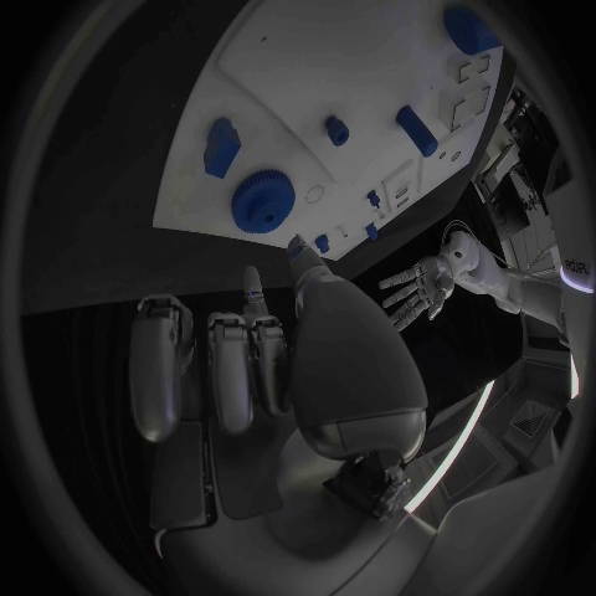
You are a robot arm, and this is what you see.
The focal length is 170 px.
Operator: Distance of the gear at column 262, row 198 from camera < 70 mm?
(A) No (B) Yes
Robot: (A) No
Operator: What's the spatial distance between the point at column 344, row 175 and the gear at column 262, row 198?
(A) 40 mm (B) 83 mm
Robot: (B) 83 mm
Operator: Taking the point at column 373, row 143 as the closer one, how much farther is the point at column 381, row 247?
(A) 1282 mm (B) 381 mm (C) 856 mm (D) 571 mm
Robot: (B) 381 mm
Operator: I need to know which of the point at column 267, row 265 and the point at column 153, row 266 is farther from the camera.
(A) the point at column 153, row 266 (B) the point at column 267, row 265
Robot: (B) the point at column 267, row 265
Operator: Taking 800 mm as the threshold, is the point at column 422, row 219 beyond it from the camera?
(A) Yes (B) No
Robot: (B) No
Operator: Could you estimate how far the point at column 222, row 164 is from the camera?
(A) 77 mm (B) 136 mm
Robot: (A) 77 mm
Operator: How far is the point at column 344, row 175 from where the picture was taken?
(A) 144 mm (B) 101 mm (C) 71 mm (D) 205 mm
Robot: (A) 144 mm
